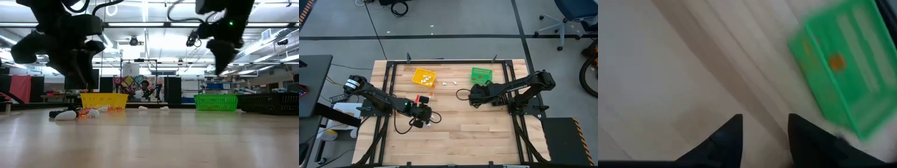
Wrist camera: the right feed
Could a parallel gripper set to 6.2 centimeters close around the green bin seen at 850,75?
No.
